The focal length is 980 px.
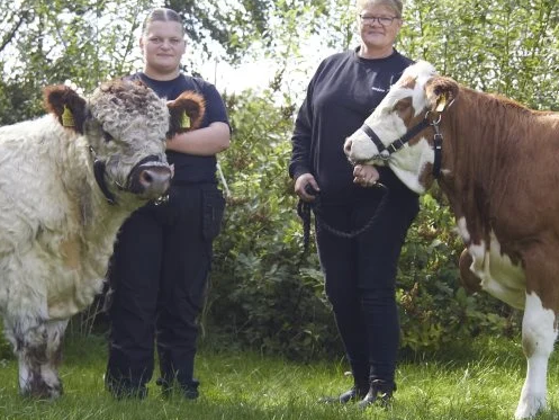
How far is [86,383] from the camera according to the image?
6.87 meters

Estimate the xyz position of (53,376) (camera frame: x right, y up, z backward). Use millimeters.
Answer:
(-1242, -916, -5489)

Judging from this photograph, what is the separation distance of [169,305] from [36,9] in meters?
5.49

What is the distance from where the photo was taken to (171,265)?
223 inches

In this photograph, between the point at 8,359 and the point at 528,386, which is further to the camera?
the point at 8,359

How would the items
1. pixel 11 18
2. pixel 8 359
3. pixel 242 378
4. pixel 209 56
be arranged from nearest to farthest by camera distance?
pixel 242 378, pixel 8 359, pixel 11 18, pixel 209 56

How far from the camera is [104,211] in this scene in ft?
18.3

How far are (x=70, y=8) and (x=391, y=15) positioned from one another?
591 cm

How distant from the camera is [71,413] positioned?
4.65 meters

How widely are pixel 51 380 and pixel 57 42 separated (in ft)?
17.7

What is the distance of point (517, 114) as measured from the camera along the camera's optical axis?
5610 mm

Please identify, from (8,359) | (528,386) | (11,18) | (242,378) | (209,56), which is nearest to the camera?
(528,386)

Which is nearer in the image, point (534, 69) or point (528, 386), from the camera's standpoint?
point (528, 386)

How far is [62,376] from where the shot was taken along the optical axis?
23.9 ft

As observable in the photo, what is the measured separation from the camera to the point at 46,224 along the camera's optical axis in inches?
215

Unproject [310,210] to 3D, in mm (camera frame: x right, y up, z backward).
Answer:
(202, 1, -6187)

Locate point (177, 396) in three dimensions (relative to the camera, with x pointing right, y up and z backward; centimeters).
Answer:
(-57, -104, -553)

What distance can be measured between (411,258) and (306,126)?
250 centimetres

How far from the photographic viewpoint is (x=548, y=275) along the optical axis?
5251 millimetres

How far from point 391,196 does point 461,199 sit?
41 cm

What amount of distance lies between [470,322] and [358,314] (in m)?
2.56

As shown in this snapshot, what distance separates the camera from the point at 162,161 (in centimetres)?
524
